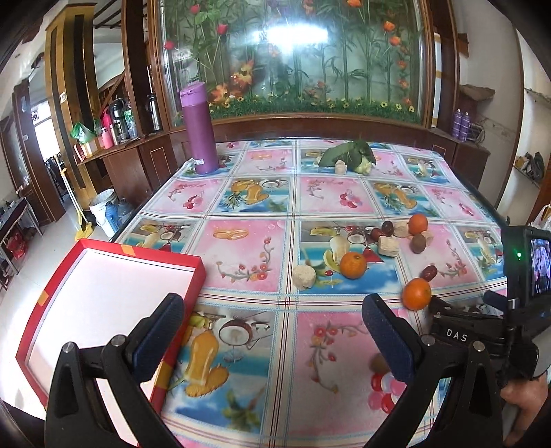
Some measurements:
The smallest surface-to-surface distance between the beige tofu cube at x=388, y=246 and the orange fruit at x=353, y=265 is 3.7cm.
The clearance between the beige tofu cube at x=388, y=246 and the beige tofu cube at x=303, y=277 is 8.9cm.
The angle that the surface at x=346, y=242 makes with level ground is 0 degrees.
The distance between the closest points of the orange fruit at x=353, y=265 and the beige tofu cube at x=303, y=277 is 3.0cm.
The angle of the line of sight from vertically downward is 52 degrees.
